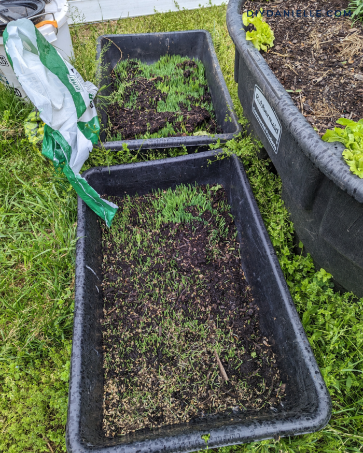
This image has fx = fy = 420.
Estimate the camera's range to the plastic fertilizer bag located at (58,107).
approx. 1.2 meters
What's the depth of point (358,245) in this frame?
approx. 0.9 meters
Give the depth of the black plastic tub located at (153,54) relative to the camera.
approx. 2.0 meters
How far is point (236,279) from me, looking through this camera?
approx. 1.2 meters
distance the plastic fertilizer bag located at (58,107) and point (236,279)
approx. 0.7 meters
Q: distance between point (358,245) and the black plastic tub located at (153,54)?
approx. 1.5 meters
